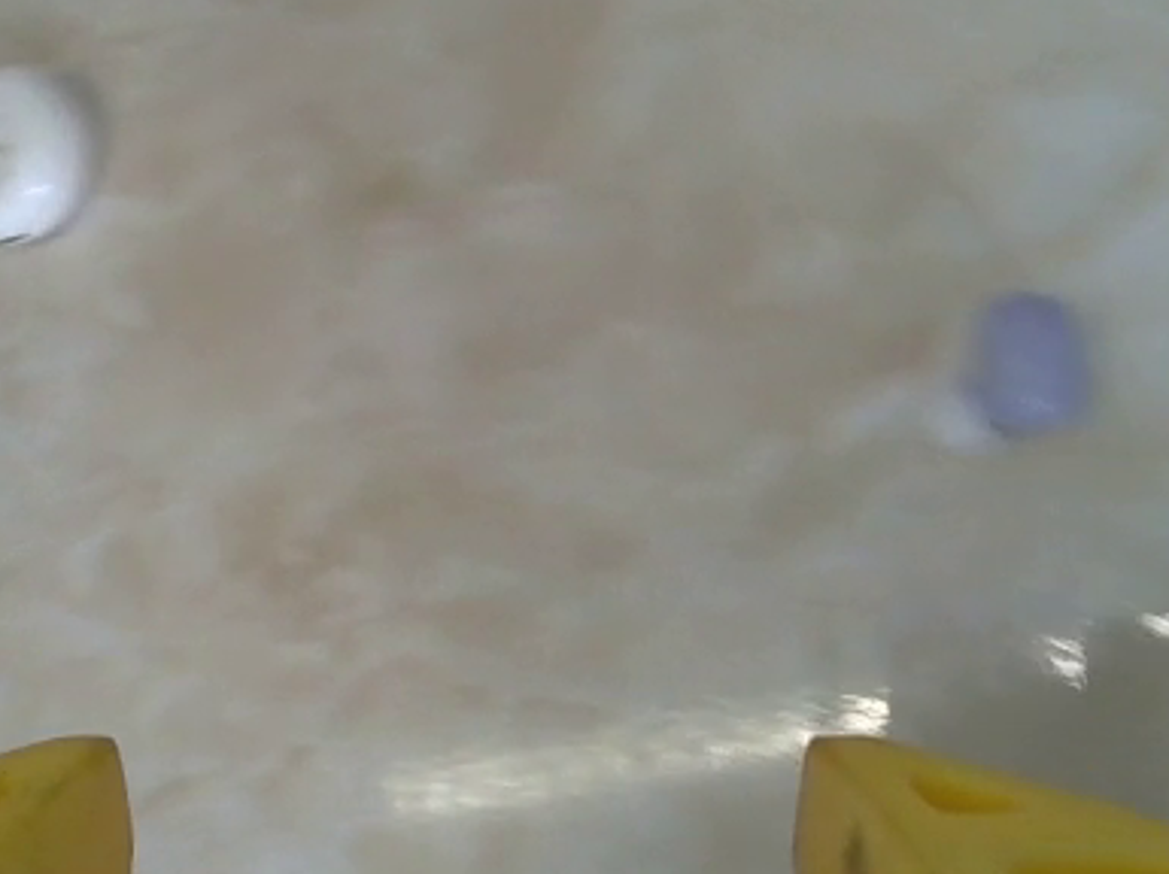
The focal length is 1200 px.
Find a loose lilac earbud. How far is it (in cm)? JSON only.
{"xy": [1024, 359], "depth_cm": 17.9}
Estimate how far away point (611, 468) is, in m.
0.23
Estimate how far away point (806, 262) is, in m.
0.21
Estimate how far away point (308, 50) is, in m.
0.29
